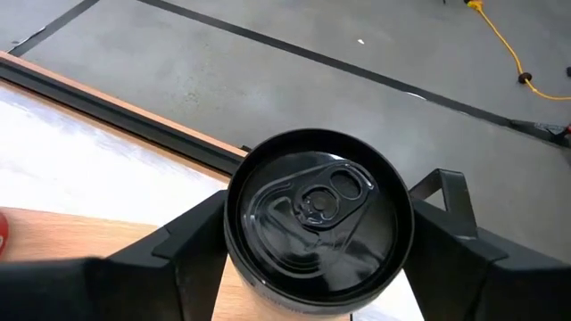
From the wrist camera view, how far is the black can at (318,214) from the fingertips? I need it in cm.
Around 2.3cm, I'd say.
